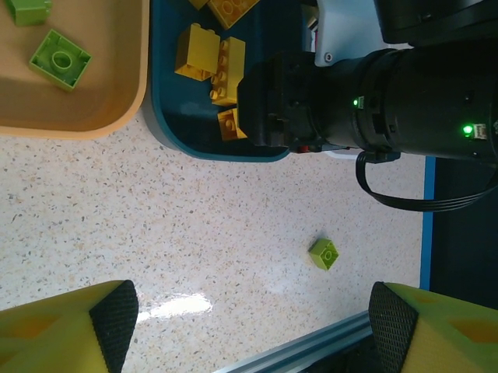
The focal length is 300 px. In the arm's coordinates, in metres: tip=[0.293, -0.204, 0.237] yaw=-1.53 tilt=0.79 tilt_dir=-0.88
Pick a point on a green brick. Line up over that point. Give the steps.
Green brick: at (21, 13)
Spot straight below the gripper: (98, 219)
Error right in the picture ≈ -0.053 m
Error up in the picture ≈ 0.154 m
Picture right, in the arm's axes = (cos(yaw), sin(yaw)) = (cos(-1.53), sin(-1.53)) = (0.041, -0.999)
Picture up, in the arm's axes = (-sin(yaw), cos(yaw)) = (0.999, 0.041)
Move = error right × picture right + error up × picture up = -0.053 × (0.041, -0.999) + 0.154 × (0.999, 0.041) = (0.152, 0.059) m
New position = tip + move = (0.293, -0.204) + (0.152, 0.059) = (0.445, -0.145) m
Length of the move = √(0.152² + 0.059²) = 0.163 m
Lined up before the move (within 0.02 m)? 0.163 ≥ 0.02, so no
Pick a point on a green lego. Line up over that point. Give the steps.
Green lego: at (57, 60)
Spot straight below the gripper: (98, 219)
Error right in the picture ≈ -0.032 m
Error up in the picture ≈ 0.128 m
Picture right, in the arm's axes = (cos(yaw), sin(yaw)) = (cos(-1.53), sin(-1.53)) = (0.041, -0.999)
Picture up, in the arm's axes = (-sin(yaw), cos(yaw)) = (0.999, 0.041)
Move = error right × picture right + error up × picture up = -0.032 × (0.041, -0.999) + 0.128 × (0.999, 0.041) = (0.127, 0.037) m
New position = tip + move = (0.293, -0.204) + (0.127, 0.037) = (0.420, -0.167) m
Length of the move = √(0.127² + 0.037²) = 0.132 m
Lined up before the move (within 0.02 m)? 0.132 ≥ 0.02, so no
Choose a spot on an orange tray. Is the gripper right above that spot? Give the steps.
Orange tray: at (110, 29)
Spot straight below the gripper: (98, 219)
Error right in the picture ≈ 0.010 m
Error up in the picture ≈ 0.171 m
Picture right, in the arm's axes = (cos(yaw), sin(yaw)) = (cos(-1.53), sin(-1.53)) = (0.041, -0.999)
Picture up, in the arm's axes = (-sin(yaw), cos(yaw)) = (0.999, 0.041)
Move = error right × picture right + error up × picture up = 0.010 × (0.041, -0.999) + 0.171 × (0.999, 0.041) = (0.171, -0.003) m
New position = tip + move = (0.293, -0.204) + (0.171, -0.003) = (0.464, -0.207) m
Length of the move = √(0.171² + (-0.003)²) = 0.171 m
Lined up (within 0.02 m)? 0.171 ≥ 0.02, so no
